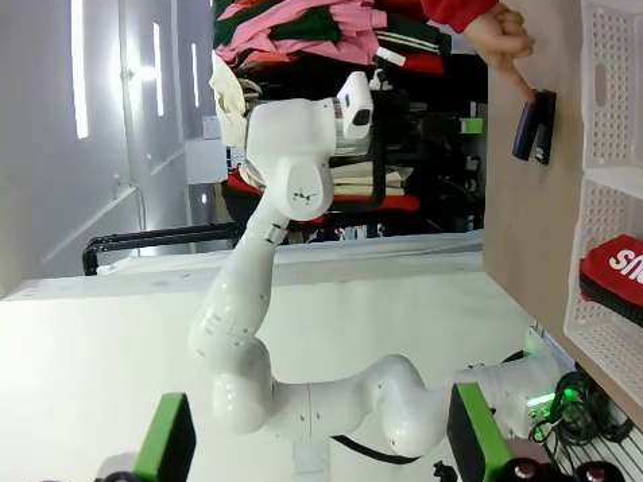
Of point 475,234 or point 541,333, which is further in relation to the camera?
point 475,234

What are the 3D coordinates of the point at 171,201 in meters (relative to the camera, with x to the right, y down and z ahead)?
(-1.556, -0.421, 4.926)

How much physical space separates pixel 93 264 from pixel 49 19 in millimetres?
1399

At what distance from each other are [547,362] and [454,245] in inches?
54.50

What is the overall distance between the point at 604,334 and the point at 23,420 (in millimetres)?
2249

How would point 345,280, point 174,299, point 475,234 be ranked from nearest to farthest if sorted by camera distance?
1. point 174,299
2. point 345,280
3. point 475,234

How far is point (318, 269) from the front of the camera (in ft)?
6.676

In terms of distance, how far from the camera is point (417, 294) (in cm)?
200.4

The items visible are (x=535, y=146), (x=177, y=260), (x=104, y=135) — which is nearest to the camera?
(x=535, y=146)

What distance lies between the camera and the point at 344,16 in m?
1.592

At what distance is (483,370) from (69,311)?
1.508 m

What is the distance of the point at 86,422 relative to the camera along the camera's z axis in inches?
72.43

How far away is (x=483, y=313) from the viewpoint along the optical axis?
208.6 cm

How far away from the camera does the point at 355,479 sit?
2.007 metres

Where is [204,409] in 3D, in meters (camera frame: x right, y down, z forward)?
(-0.472, 0.680, 1.851)

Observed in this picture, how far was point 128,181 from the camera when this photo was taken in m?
3.671

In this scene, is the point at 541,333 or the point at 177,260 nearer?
the point at 541,333

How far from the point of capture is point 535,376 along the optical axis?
3.022ft

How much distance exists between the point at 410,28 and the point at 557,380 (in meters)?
1.309

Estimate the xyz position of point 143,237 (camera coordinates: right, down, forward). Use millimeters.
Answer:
(-813, -19, 2137)

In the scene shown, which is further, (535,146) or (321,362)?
(321,362)

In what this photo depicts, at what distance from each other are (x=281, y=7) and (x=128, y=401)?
1.633 meters

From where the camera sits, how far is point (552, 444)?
0.876m
